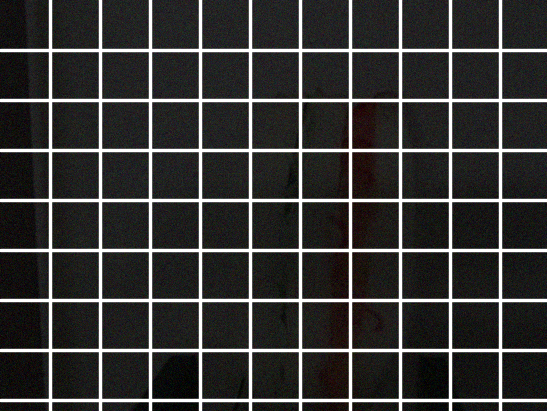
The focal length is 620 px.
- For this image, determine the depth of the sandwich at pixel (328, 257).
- about 159mm
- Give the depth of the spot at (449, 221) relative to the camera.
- about 219mm
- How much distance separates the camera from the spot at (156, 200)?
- about 229mm
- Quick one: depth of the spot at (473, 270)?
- about 221mm
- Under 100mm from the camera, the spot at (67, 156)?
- no
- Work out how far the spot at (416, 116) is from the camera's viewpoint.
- about 215mm
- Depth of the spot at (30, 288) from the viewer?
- about 242mm
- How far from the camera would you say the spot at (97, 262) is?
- about 235mm
